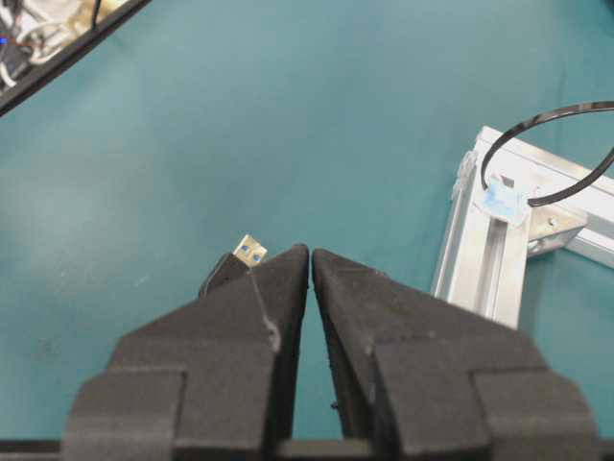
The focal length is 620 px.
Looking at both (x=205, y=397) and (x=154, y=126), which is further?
(x=154, y=126)

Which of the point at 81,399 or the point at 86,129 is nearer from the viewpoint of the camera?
the point at 81,399

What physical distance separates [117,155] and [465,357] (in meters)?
0.226

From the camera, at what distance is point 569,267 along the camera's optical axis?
300mm

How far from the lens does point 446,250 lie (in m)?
0.274

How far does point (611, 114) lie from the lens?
38.5 centimetres

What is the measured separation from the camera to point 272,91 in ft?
1.076

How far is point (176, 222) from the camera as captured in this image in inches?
10.38

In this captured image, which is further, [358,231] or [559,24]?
[559,24]

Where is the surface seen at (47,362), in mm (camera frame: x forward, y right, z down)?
(215, -88, 43)

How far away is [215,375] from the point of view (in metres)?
0.082

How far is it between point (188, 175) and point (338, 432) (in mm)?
130

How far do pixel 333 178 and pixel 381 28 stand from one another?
0.138 metres

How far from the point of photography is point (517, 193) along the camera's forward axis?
27.2 centimetres

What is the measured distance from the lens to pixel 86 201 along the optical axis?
0.260m

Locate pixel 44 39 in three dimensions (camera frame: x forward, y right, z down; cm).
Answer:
(31.8, -13.2, -10.2)

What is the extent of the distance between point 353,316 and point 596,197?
0.232 meters

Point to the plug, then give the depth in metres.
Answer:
[250,252], 0.259 metres
